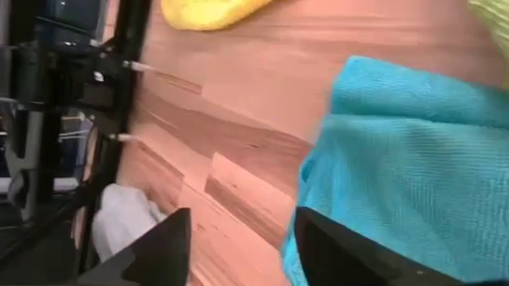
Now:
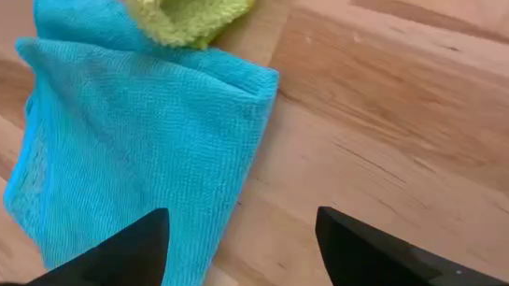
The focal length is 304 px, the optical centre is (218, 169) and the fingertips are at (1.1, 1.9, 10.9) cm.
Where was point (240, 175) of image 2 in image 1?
out of view
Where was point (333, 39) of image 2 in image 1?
out of view
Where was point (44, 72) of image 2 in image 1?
[343, 145]
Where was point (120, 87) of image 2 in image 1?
[468, 162]
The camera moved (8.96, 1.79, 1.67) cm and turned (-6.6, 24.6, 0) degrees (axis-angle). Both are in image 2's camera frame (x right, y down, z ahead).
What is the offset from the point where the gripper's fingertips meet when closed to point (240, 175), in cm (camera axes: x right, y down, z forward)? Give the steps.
Match in image 1: out of view, so can't triangulate
Depth ≈ 12.9 cm
Right of the camera = (x - centre x) * depth / focal length = (240 - 218) * 12.9 / 304 = 0.9 cm
Down from the camera = (y - centre y) * depth / focal length = (175 - 169) * 12.9 / 304 = 0.3 cm
Offset = (right, down, depth) - fingertips = (0.9, 0.3, 12.9) - (1.1, 1.9, 10.9) = (-0.2, -1.6, 2.0) cm
Between the fingers? no
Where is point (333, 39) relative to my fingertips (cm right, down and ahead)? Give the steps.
Match in image 1: out of view, so can't triangulate
Depth ≈ 12.3 cm
Right of the camera = (x - centre x) * depth / focal length = (333 - 218) * 12.3 / 304 = 4.7 cm
Down from the camera = (y - centre y) * depth / focal length = (39 - 169) * 12.3 / 304 = -5.3 cm
Offset = (right, down, depth) - fingertips = (4.7, -5.3, 12.3) - (1.1, 1.9, 10.9) = (3.6, -7.2, 1.4) cm
Between the fingers? no
